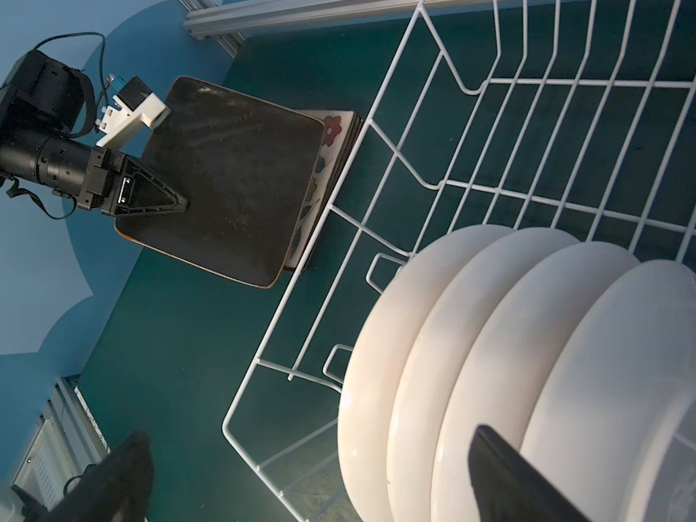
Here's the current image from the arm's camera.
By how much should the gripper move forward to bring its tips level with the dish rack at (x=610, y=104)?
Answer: 0.257m.
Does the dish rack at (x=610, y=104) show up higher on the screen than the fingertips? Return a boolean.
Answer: True.
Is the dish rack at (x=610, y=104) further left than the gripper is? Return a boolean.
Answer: False
